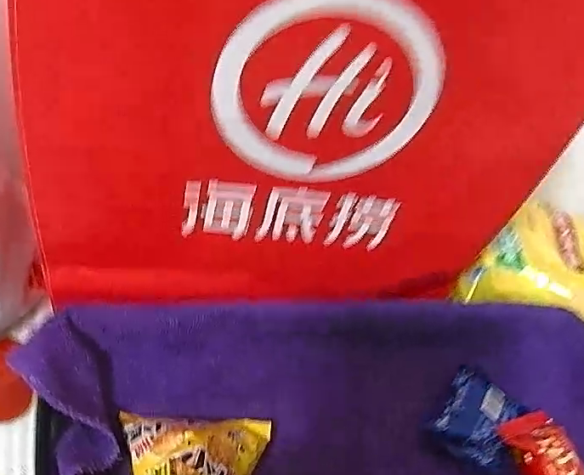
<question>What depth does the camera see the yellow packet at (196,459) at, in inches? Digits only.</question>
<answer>6.8</answer>
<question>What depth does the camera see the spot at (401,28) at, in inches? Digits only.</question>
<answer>6.7</answer>
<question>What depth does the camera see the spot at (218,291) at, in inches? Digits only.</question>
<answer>10.1</answer>
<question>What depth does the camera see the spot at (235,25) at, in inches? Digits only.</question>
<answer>6.4</answer>
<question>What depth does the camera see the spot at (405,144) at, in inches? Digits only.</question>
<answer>8.3</answer>
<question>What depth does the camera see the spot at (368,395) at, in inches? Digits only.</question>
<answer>10.6</answer>
